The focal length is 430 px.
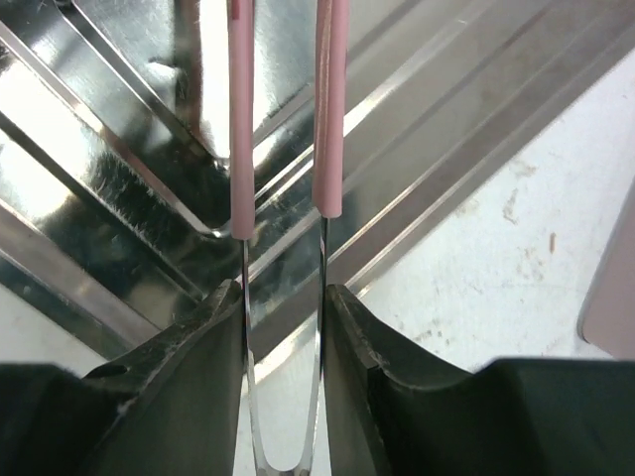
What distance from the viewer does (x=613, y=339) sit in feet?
0.878

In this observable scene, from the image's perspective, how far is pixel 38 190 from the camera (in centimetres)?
15.6

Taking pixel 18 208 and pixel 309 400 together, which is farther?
pixel 309 400

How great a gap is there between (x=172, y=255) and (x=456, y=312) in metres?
0.160

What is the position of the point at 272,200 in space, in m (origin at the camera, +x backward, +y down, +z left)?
(-0.190, -0.016, 0.020)

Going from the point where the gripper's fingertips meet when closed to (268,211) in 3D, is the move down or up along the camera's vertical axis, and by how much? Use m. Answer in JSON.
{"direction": "up", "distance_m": 0.030}

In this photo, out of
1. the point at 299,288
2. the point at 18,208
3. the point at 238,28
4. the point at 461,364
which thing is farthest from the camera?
the point at 461,364

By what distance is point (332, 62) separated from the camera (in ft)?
0.339

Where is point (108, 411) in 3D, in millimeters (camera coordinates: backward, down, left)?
(-35, 15, 18)

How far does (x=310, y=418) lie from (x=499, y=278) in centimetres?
13.3

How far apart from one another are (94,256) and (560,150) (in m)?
0.236

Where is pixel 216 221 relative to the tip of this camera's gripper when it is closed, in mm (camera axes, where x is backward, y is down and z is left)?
(-35, -25, 31)

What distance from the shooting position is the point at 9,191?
0.499 feet

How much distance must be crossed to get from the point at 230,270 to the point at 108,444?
0.158 m

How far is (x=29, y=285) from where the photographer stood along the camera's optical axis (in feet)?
0.520

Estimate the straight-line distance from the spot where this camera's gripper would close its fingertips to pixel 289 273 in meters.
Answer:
0.055

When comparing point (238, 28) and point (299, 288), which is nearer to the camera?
point (238, 28)

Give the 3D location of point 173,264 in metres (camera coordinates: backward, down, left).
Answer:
(-0.183, 0.011, 0.063)

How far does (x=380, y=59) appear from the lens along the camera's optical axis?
18.6 cm

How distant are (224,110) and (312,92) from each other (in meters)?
0.037

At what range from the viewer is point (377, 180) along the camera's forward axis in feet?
0.670

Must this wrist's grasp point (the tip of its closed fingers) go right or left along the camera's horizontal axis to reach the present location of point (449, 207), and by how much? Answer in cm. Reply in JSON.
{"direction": "right", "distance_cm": 7.6}

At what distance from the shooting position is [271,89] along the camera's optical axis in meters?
0.174

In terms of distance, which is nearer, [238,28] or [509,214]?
[238,28]

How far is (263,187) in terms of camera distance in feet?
0.611

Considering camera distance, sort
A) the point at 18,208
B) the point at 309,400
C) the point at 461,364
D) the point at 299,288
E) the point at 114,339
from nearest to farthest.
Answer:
the point at 18,208 < the point at 114,339 < the point at 299,288 < the point at 309,400 < the point at 461,364

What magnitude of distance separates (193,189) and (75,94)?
0.055 m
